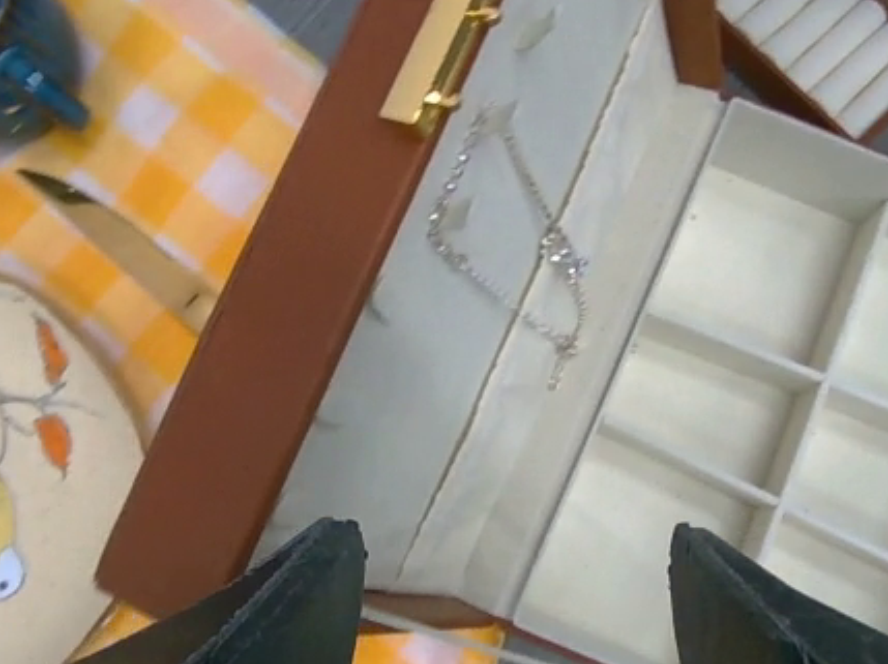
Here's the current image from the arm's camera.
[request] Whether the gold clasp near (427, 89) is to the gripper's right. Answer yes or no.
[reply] No.
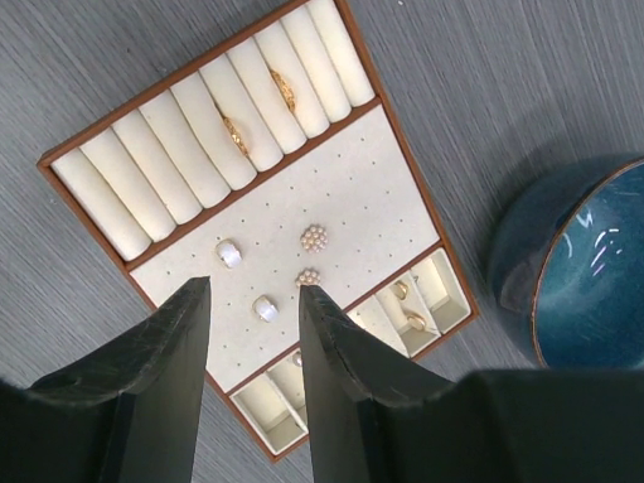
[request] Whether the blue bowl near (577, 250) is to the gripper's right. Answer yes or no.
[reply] Yes.
